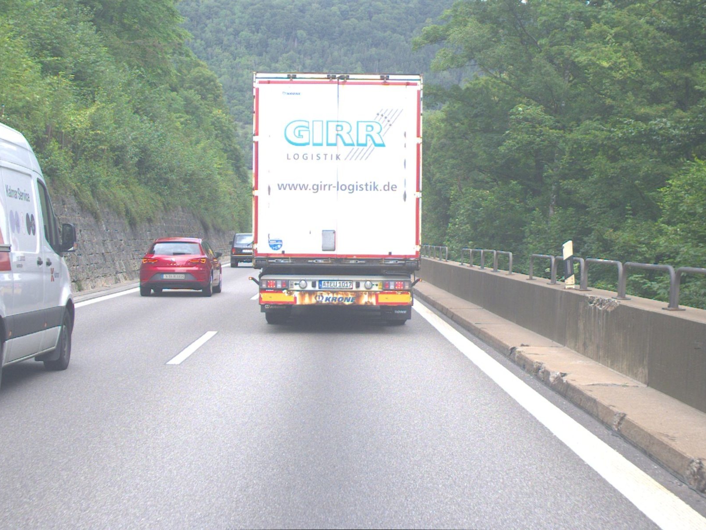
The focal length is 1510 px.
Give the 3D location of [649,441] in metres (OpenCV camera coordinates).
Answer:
(2.14, 1.27, 10.90)

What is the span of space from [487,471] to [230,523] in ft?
7.95

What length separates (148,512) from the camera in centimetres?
829

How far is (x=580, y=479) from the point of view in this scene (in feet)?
31.4

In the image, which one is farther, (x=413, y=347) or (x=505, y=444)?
(x=413, y=347)

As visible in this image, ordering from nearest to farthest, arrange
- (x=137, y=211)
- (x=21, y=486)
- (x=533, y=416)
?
(x=21, y=486) → (x=533, y=416) → (x=137, y=211)

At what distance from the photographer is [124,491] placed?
29.2 feet

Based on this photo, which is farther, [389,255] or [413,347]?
[389,255]

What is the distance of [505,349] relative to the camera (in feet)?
67.5

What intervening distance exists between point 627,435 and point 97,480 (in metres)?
4.31

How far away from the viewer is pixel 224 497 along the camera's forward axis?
347 inches

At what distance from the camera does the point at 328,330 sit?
23950 mm

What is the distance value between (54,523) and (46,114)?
29.0 metres

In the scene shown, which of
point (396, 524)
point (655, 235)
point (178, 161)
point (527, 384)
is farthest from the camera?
point (178, 161)

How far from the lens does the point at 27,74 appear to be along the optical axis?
37293 millimetres

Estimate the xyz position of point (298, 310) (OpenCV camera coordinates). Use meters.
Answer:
(-0.90, 0.73, 24.63)

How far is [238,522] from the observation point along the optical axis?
807 centimetres

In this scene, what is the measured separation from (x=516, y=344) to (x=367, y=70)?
4.51m

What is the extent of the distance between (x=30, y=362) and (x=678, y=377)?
5.94m

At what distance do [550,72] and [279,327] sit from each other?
129ft

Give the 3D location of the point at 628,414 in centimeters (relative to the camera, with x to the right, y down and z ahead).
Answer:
(214, 115, 1179)

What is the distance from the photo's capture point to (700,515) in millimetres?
8324

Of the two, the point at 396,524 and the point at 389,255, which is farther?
the point at 389,255
